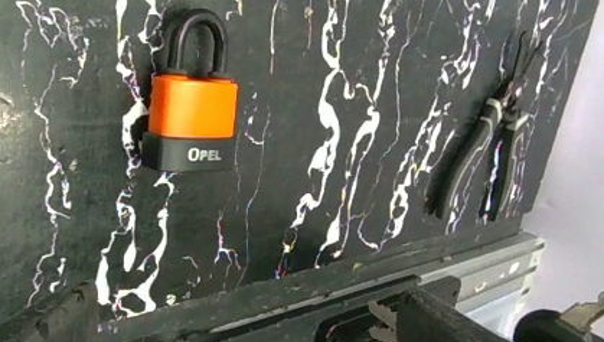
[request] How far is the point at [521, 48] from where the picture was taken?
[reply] That's 53.4 cm.
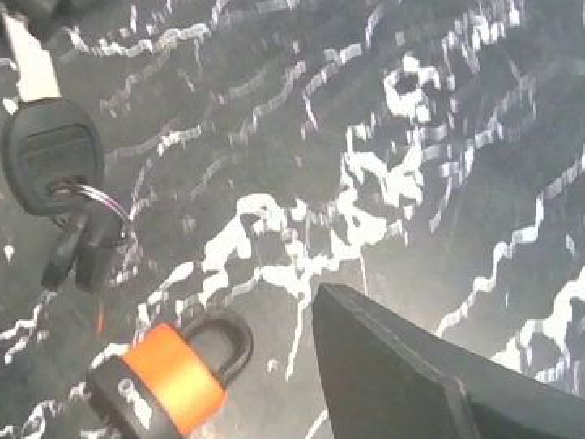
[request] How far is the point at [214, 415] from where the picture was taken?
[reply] That's 30.3 cm.
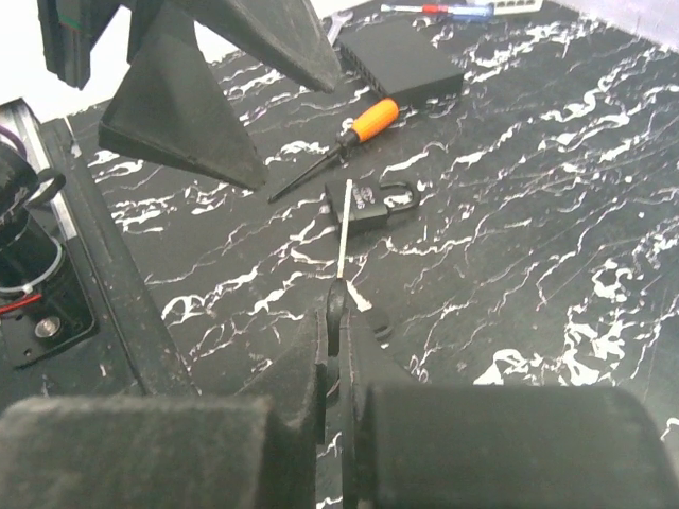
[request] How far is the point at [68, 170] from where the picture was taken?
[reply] That's 52.4 cm.
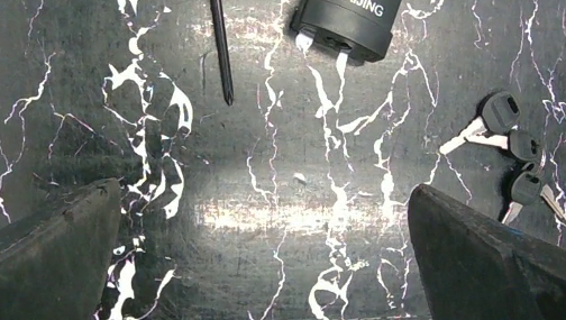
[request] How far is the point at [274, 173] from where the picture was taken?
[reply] That's 30.3 cm.
